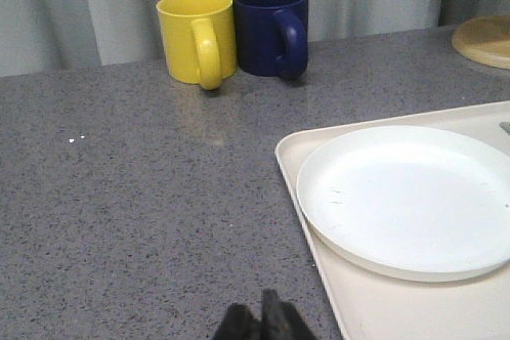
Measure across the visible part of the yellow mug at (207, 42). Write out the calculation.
Physical size ≈ 8.2 cm
Edges: (164, 46), (235, 40)
Apparent size = √((235 - 164)² + (46 - 40)²) = 71 px
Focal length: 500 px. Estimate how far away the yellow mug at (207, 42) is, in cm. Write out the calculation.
Depth = focal length × physical size / apparent size = 500 × 8.2 / 71 = 57.7 cm
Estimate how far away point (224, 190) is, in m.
0.439
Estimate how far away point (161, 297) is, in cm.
34.9
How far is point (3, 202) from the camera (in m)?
0.443
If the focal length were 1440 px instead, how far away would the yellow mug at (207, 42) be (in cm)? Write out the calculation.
Depth = focal length × physical size / apparent size = 1440 × 8.2 / 71 = 166.3 cm
